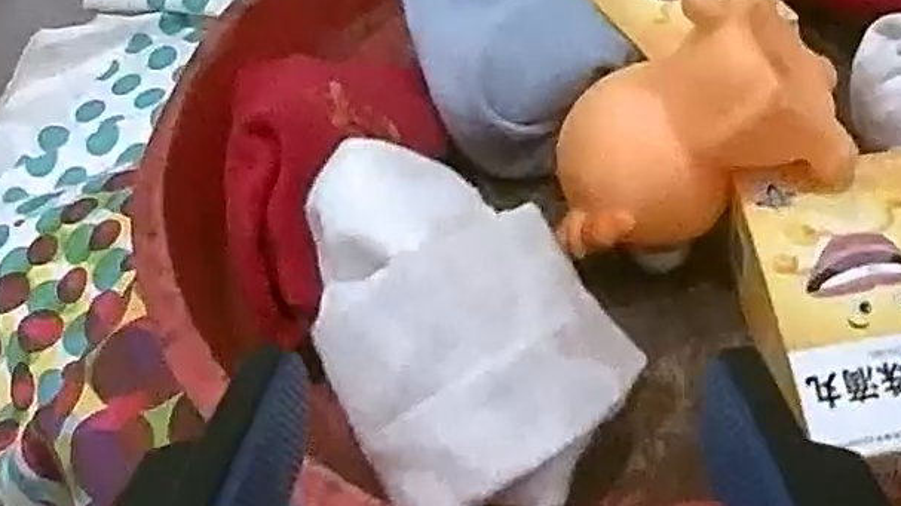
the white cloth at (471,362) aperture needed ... 49mm
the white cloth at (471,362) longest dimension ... 77mm
